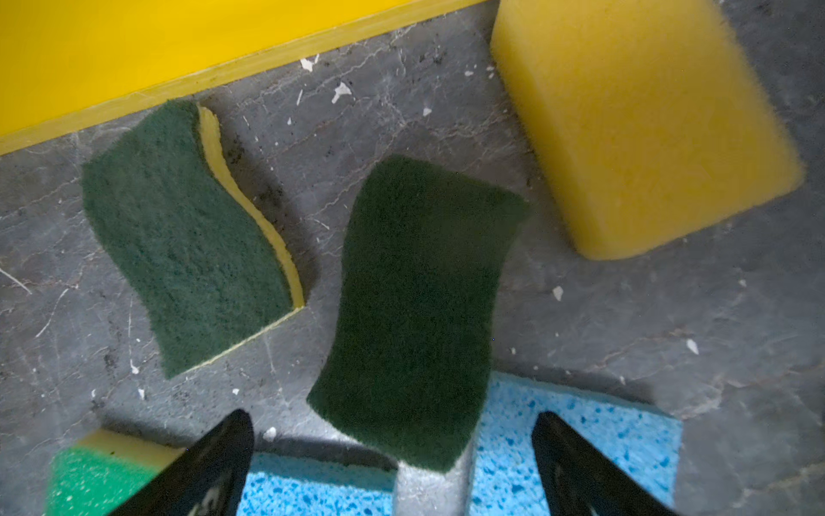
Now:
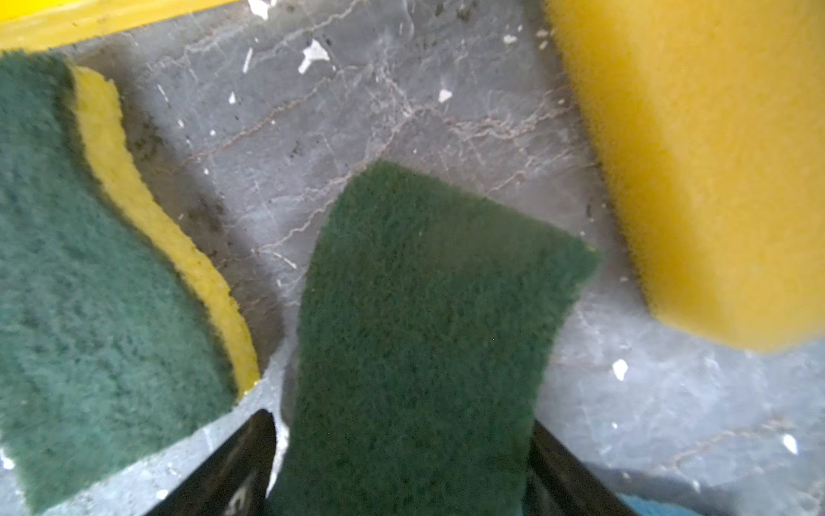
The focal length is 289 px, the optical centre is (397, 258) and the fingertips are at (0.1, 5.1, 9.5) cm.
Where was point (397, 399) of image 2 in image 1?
[405, 298]
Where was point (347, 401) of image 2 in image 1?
[373, 301]
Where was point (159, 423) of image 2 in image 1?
[244, 320]
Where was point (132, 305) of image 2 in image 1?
[232, 244]
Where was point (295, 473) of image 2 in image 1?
[340, 350]
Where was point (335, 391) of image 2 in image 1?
[366, 296]
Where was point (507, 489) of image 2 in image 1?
[479, 361]
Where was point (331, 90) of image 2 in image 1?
[353, 113]
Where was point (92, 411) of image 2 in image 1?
[204, 312]
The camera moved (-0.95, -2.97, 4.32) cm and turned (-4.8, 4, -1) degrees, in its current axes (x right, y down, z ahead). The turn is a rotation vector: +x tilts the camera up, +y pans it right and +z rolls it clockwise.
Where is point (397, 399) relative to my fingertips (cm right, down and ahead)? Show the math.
In image 1: (405, 298)
Lens distortion: small
Corrected for the turn = (405, 298) rotated by (4.8, -4, 1) degrees = (384, 274)
Disparity in y = 274 - 399 = -125 px
Pixels from centre = 274 - 258 = 16 px
Depth = (focal length * move down - pixels from centre * move ahead) / disparity = (289 * (-2.97) - 16 * 4.32) / (-125) = (-858.33 - 69.12) / (-125) = -927.45 / (-125) = 7.4 cm
Right of the camera ≈ 0.0 cm
Down from the camera ≈ 3.4 cm
From the fingertips = (right, down, depth) - fingertips = (0.0, 3.4, 7.4) - (0.1, 5.1, 9.5) = (-0.1, -1.7, -2.1) cm
Would closing now pinch that exact spot? no
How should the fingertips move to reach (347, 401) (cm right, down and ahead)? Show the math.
In image 1: (373, 301)
Lens distortion: small
Corrected for the turn = (373, 301) rotated by (4.8, -4, 1) degrees = (352, 276)
Disparity in y = 276 - 401 = -125 px
Pixels from centre = 276 - 258 = 18 px
Depth = (focal length * move down - pixels from centre * move ahead) / disparity = (289 * (-2.97) - 18 * 4.32) / (-125) = (-858.33 - 77.76) / (-125) = -936.09 / (-125) = 7.5 cm
Right of the camera ≈ -1.3 cm
Down from the camera ≈ 3.5 cm
From the fingertips = (right, down, depth) - fingertips = (-1.3, 3.5, 7.5) - (0.1, 5.1, 9.5) = (-1.4, -1.6, -2.0) cm
Would closing now pinch that exact spot? no
